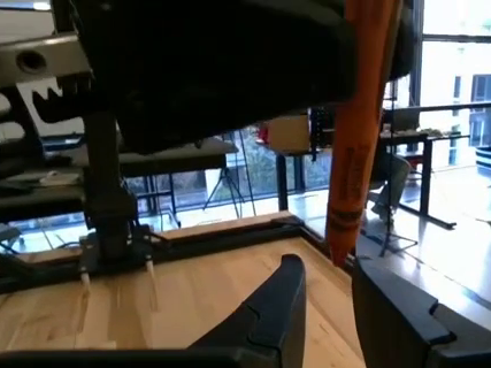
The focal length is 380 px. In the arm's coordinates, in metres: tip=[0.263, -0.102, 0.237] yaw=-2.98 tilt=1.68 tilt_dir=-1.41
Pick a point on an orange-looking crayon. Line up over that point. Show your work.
Orange-looking crayon: pixel (358, 137)
Where the gripper would land: below the image
Error right in the image ≈ 0.001 m
Error up in the image ≈ -0.030 m, ignoring height (the point only appears above the landing spot because of the viewpoint)
Image right, in the arm's axes = (cos(yaw), sin(yaw)) = (cos(-2.98), sin(-2.98)) = (-0.987, -0.161)
Image up, in the arm's axes = (-sin(yaw), cos(yaw)) = (0.161, -0.987)
Move = error right × image right + error up × image up = 0.001 × (-0.987, -0.161) + (-0.030) × (0.161, -0.987) = (-0.006, 0.029) m
New position = tip + move = (0.263, -0.102) + (-0.006, 0.029) = (0.257, -0.073) m
Distance to move = √((-0.006)² + 0.029²) = 0.030 m
Already lined up (within 0.02 m)? 0.030 ≥ 0.02, so no
